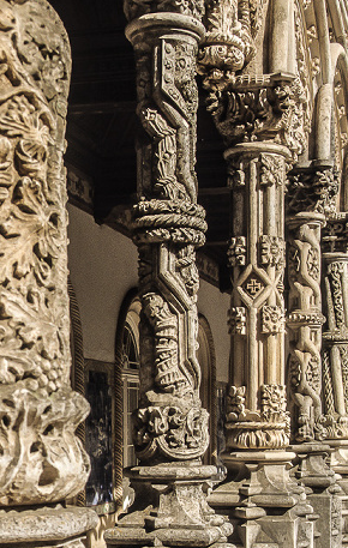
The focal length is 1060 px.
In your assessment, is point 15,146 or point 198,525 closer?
point 15,146

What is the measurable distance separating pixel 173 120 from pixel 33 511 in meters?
2.66

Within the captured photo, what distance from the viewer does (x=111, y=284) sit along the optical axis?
1156 cm

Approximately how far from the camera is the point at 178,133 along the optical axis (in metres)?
4.65

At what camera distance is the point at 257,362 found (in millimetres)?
6930

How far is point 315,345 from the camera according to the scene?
873cm

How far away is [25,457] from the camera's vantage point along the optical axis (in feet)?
7.28

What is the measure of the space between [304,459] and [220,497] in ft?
7.61

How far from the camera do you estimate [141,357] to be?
4693mm

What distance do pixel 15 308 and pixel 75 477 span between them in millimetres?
395

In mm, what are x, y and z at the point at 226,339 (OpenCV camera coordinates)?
(941, 1189, 19156)

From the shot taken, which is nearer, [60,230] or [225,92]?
[60,230]

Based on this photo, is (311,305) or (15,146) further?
(311,305)

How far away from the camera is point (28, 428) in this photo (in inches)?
88.0

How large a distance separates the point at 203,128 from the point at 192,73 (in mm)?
5641

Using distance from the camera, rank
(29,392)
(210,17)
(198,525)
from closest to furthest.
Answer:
1. (29,392)
2. (198,525)
3. (210,17)

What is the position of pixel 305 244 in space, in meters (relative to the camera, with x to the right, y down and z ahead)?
(1.10, -0.25, 8.89)

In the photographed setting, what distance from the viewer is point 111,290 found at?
11.5m

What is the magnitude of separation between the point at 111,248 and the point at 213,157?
1.50 m

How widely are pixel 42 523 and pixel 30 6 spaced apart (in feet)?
3.82

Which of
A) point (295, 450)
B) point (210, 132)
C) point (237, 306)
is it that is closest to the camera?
point (237, 306)

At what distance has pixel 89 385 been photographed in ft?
35.0

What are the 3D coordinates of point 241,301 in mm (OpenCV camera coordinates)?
(446, 181, 6995)
